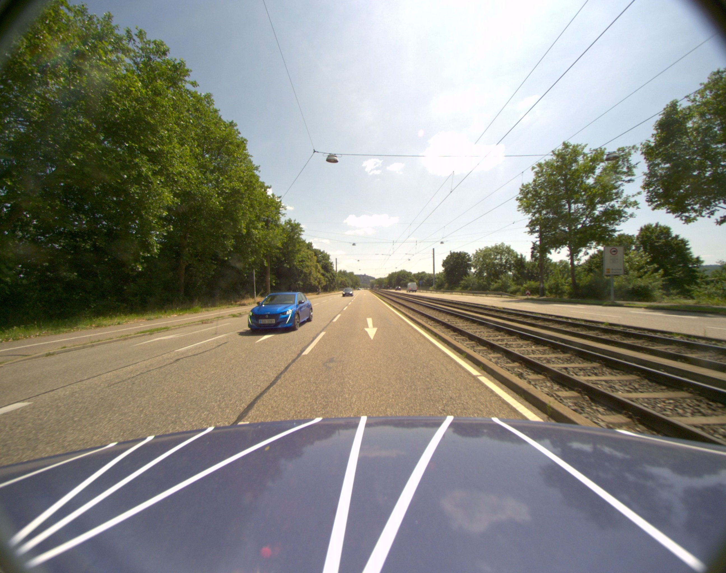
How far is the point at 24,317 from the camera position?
12137 mm

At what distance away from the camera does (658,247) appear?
3981 cm

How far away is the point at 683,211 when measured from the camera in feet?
59.3

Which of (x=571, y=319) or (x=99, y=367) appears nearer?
(x=99, y=367)

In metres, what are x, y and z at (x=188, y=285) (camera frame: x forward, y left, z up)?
(23.59, 16.31, 0.38)

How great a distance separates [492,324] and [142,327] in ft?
50.7

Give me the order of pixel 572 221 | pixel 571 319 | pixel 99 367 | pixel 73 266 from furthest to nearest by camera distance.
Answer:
pixel 572 221 → pixel 73 266 → pixel 571 319 → pixel 99 367

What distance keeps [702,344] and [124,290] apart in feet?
96.2

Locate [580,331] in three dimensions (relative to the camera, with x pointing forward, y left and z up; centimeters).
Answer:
(878, -743, -145)

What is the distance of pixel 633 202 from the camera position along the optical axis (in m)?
28.0

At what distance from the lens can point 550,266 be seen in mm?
42352

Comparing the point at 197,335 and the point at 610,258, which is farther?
the point at 610,258

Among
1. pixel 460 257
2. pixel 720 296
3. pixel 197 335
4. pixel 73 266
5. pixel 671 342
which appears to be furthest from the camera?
pixel 460 257

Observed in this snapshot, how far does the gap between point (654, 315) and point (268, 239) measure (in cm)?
2900

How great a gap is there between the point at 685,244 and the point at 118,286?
66.4m

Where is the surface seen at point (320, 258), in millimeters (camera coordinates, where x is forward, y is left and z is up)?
(67290, 11669, 8208)

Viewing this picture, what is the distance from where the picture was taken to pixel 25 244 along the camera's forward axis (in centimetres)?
1407

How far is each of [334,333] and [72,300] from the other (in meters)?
16.1

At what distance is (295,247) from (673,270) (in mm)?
51731

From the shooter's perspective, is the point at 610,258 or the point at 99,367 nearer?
the point at 99,367

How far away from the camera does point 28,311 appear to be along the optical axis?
12.3 metres

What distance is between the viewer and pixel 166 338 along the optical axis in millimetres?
9765

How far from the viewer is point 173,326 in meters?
12.2
